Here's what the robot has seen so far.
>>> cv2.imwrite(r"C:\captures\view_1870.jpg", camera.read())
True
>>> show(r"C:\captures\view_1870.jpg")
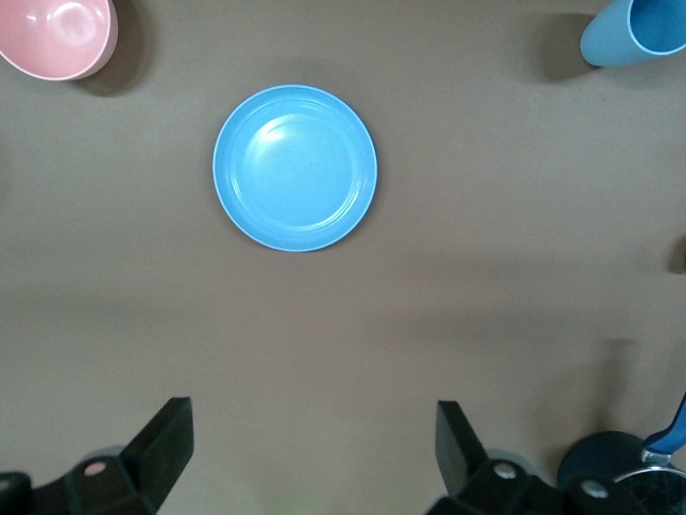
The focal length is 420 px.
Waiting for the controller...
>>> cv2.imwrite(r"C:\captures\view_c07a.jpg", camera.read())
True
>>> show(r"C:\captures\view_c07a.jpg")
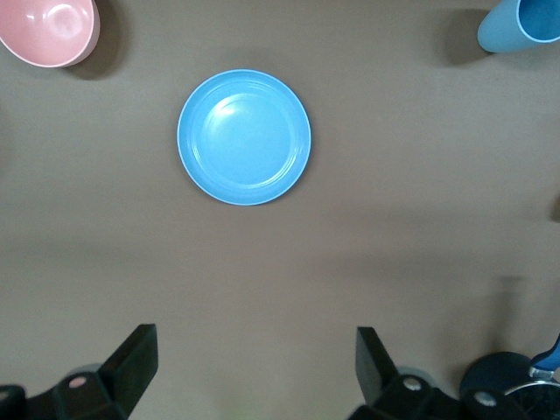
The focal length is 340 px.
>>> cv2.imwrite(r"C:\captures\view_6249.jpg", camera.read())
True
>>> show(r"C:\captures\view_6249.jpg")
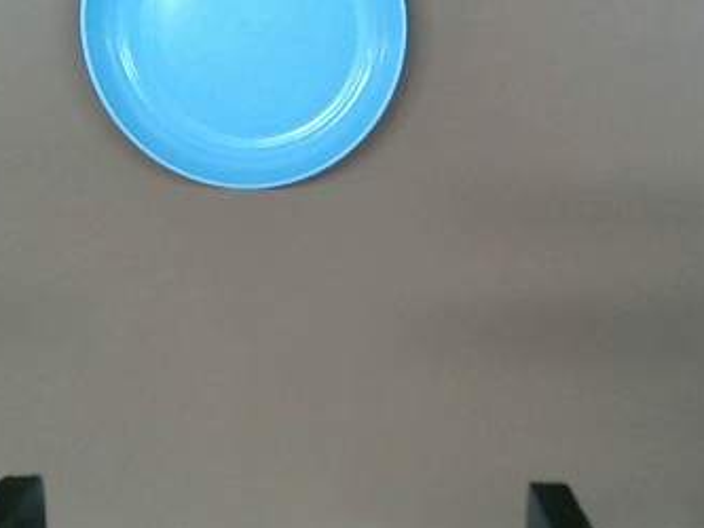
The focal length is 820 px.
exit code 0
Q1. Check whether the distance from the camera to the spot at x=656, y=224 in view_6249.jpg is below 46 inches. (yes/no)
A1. Yes

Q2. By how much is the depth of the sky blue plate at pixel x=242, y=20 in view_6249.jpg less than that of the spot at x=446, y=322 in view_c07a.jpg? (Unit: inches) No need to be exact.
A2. 4

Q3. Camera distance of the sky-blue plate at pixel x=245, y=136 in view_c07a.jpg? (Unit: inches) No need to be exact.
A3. 21

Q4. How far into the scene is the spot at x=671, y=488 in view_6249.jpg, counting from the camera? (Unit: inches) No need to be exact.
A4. 24

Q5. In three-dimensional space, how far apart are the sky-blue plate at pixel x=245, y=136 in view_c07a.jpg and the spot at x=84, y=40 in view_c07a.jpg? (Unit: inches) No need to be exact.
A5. 11

